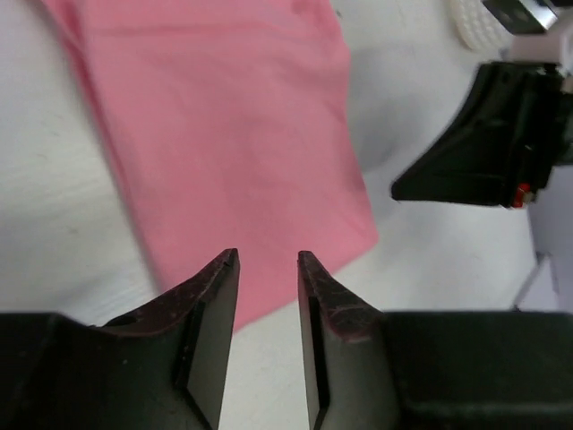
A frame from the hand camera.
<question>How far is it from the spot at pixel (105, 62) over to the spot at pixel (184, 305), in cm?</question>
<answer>18.1 cm</answer>
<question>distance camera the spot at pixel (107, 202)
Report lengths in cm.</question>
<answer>20.5 cm</answer>
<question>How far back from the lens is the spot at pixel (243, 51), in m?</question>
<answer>0.260 m</answer>
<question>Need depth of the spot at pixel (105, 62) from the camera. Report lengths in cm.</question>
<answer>20.4 cm</answer>
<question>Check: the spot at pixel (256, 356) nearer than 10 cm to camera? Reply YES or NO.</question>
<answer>NO</answer>
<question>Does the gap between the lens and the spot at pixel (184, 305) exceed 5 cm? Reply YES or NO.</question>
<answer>YES</answer>
